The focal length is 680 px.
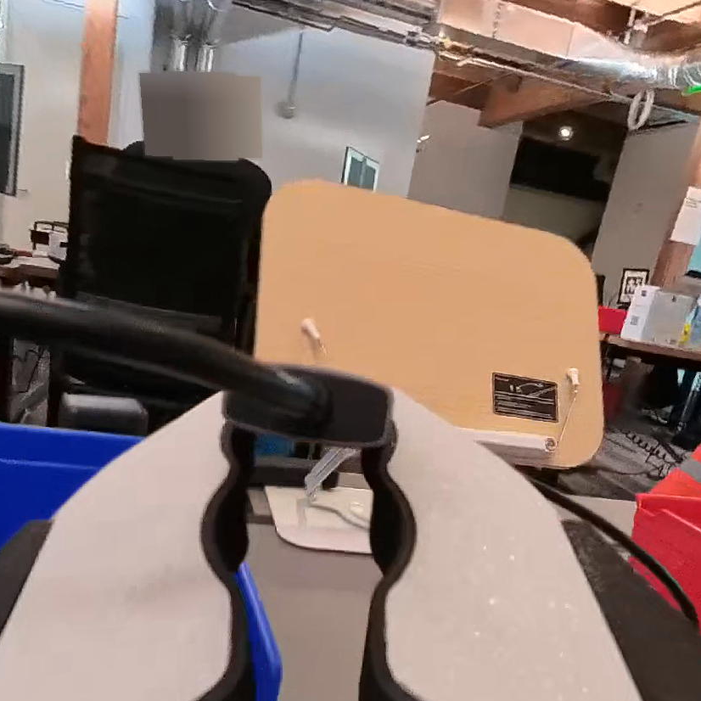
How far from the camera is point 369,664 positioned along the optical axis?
0.230ft

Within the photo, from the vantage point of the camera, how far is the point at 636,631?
0.245ft

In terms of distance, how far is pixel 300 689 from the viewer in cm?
39.4

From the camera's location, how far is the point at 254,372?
86 millimetres

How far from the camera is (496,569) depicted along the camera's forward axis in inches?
3.28

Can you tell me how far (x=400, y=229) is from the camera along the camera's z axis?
65.2cm

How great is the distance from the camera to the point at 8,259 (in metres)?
2.348

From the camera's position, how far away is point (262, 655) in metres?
0.263
